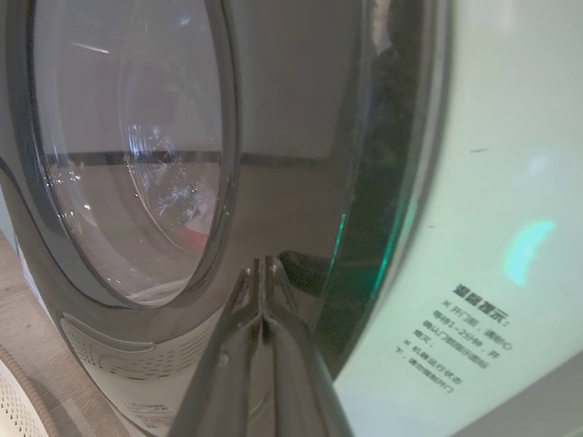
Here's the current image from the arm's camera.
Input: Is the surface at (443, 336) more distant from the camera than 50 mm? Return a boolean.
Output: true
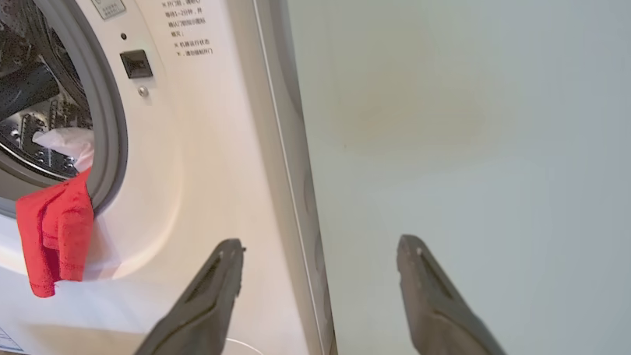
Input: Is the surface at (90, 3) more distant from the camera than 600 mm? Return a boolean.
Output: false
